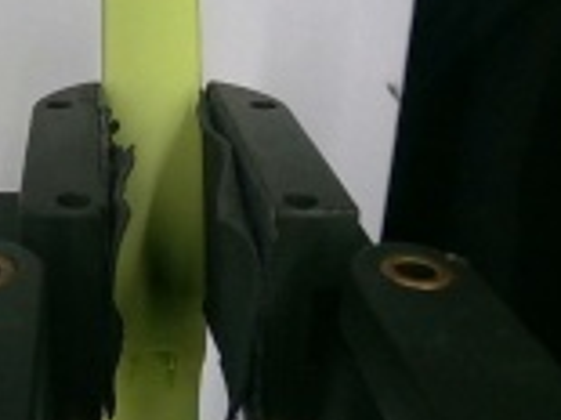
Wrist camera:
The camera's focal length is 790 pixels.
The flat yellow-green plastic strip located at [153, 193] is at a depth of 9.7 cm.
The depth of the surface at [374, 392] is 7.4 cm.
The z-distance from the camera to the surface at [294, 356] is 8.7 cm.
